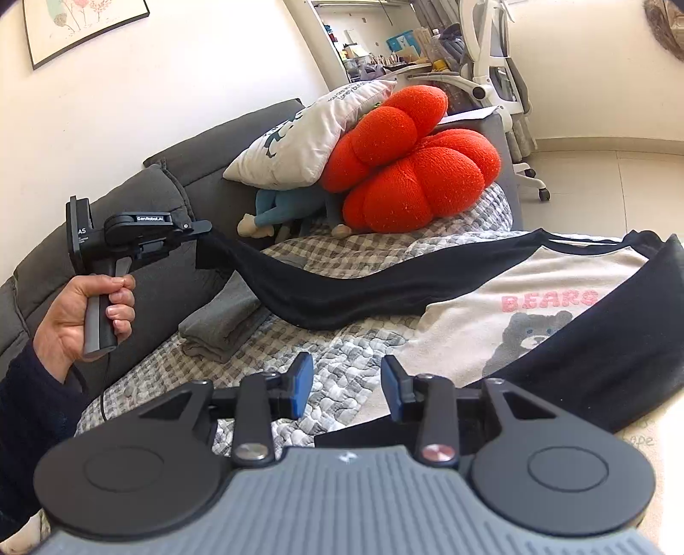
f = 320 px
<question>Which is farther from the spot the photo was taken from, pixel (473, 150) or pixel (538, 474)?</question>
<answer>pixel (473, 150)</answer>
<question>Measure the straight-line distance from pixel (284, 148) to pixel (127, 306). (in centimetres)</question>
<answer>49.7 centimeters</answer>
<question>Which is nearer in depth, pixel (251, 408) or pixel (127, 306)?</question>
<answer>pixel (251, 408)</answer>
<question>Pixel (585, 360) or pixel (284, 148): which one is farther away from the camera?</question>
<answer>pixel (284, 148)</answer>
